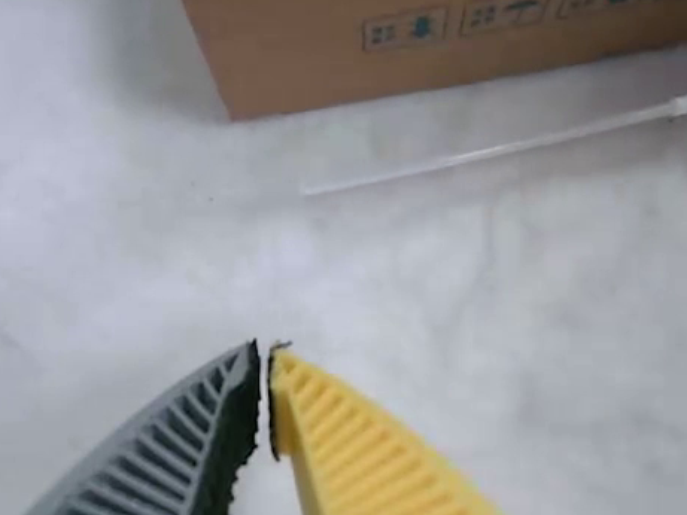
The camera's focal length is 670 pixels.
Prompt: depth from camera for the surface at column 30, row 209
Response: It's 23.6 cm away.

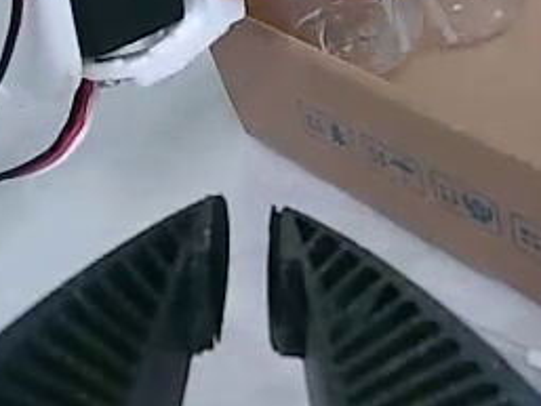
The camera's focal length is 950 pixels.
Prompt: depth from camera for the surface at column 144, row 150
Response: It's 33.2 cm away.

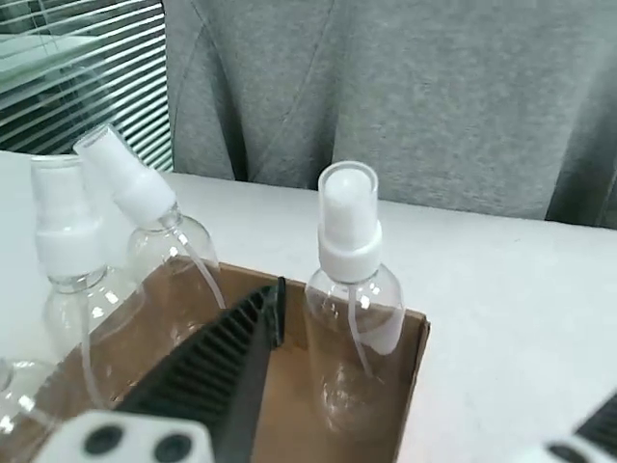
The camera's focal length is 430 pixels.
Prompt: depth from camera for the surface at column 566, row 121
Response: It's 36.7 cm away.

